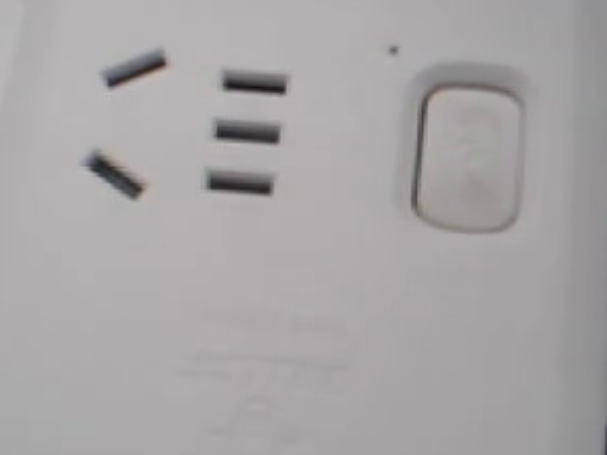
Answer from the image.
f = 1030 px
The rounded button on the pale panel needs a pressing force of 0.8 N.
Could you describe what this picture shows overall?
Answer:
It's a slightly blurry close-up of a pale grey or white surface with five dark slots in it, like a power socket. To the right of the slots there's a rounded rectangular button or switch, with a tiny dark dot nearby. Some faint, unreadable markings appear lower down.
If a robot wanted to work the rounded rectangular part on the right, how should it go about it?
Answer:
Press it gently with one closed fingertip.
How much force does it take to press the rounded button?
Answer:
0.8 N
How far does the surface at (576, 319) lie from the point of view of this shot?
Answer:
0.100 meters.
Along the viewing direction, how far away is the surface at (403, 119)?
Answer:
0.107 meters.
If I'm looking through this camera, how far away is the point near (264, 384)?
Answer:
0.096 meters.
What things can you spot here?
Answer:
A pale panel, dark slots, a rounded button or switch, a tiny dot and faint markings.
